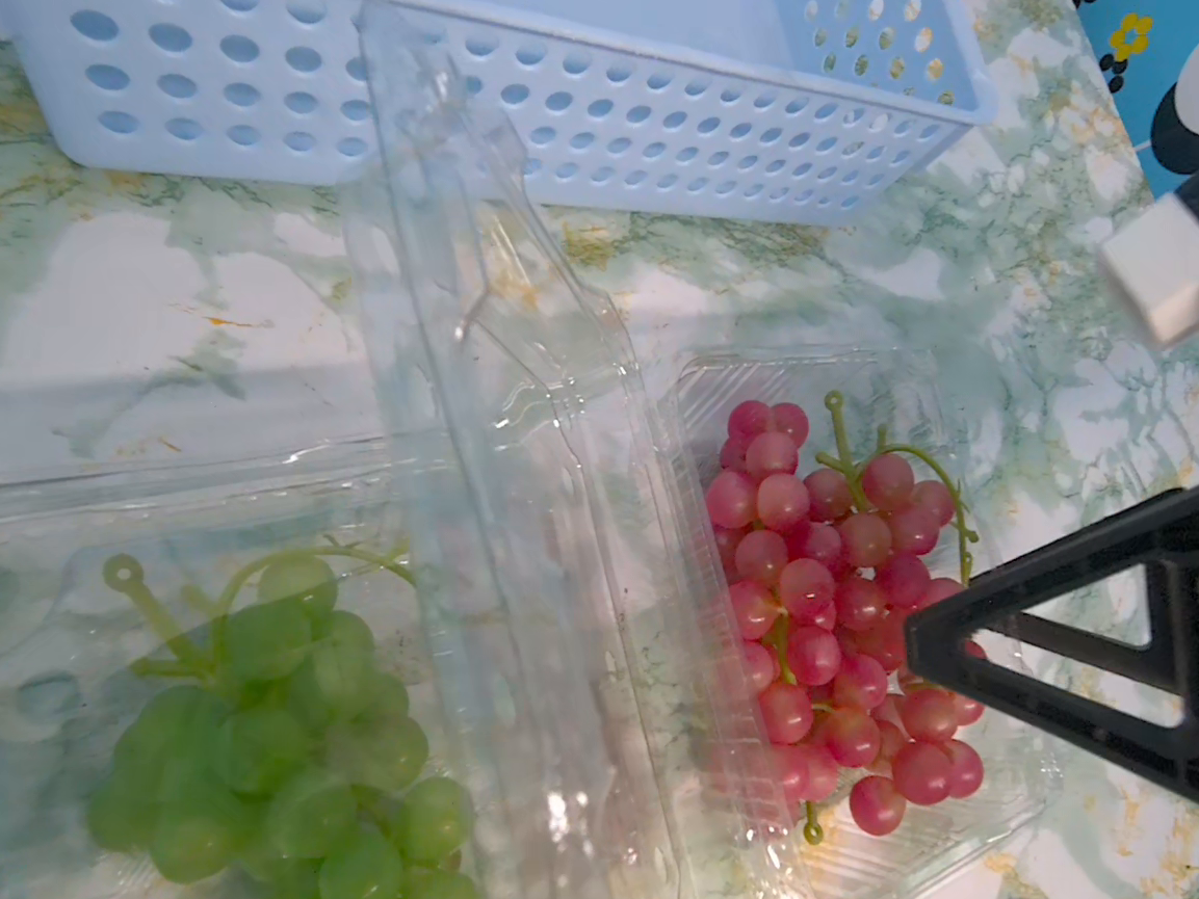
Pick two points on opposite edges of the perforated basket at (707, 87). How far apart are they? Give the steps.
Physical size: about 32.8 cm
Edge pixels: (34, 91), (992, 91)
Apparent size = 992 - 34 = 958 px
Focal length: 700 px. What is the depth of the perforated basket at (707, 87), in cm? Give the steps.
Distance from the camera = focal length * physical size / apparent size = 700 * 32.8 / 958 = 24.0 cm
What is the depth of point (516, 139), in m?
0.231
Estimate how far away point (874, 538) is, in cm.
24.3
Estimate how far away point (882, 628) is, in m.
0.243
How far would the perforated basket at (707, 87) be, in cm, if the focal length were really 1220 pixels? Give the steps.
Distance from the camera = focal length * physical size / apparent size = 1220 * 32.8 / 958 = 41.8 cm
